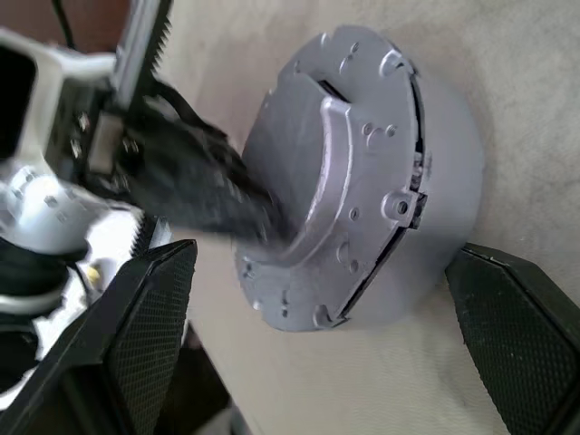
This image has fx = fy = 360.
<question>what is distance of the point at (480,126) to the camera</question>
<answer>Depth: 102 mm.</answer>
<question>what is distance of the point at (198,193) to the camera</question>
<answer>Depth: 105 mm.</answer>
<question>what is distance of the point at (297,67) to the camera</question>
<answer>Depth: 116 mm.</answer>
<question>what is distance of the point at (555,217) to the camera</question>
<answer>Depth: 87 mm.</answer>
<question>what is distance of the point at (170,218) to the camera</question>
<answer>Depth: 111 mm.</answer>
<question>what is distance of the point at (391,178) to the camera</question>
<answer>Depth: 81 mm.</answer>
